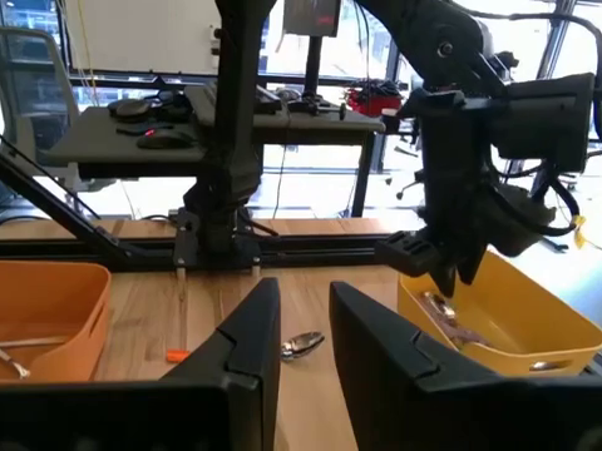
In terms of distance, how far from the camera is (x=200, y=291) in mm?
541

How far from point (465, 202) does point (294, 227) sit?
0.395 m

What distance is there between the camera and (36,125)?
190.8cm

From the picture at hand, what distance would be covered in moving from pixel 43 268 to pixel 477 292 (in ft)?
1.762

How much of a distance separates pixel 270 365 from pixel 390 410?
2.1 cm

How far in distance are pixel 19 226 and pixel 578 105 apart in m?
0.752

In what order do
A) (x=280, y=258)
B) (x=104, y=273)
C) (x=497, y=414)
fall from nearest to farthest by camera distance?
1. (x=497, y=414)
2. (x=104, y=273)
3. (x=280, y=258)

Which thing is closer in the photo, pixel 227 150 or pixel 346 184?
pixel 227 150

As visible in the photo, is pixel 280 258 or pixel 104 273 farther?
pixel 280 258

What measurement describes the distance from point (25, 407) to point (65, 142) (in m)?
1.044

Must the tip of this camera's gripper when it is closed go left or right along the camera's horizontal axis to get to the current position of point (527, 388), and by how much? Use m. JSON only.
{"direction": "right", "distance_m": 0.018}

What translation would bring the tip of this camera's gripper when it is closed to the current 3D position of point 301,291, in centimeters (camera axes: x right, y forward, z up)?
(-0.4, 45.7, -7.3)

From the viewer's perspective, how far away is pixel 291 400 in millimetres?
391

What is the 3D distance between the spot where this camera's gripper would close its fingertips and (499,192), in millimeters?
310

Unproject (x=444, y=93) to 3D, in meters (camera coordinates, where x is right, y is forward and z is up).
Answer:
(0.120, 0.349, 0.112)

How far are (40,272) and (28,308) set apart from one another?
49 millimetres

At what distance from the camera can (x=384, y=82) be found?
270.7 cm

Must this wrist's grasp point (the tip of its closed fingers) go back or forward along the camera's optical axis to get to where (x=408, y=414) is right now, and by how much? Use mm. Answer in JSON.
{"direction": "back", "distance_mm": 47}

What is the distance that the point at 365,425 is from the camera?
79 mm

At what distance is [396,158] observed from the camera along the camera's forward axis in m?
3.676

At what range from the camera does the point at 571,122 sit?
31.4cm

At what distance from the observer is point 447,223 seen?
1.305ft

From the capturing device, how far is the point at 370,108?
8.316 ft

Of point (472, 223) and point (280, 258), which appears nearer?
point (472, 223)

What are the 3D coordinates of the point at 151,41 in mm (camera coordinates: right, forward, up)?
(-1051, 2765, 1286)

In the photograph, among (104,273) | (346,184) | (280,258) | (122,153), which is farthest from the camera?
(346,184)

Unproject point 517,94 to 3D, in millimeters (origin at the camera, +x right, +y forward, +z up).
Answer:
(172, 334, 105)
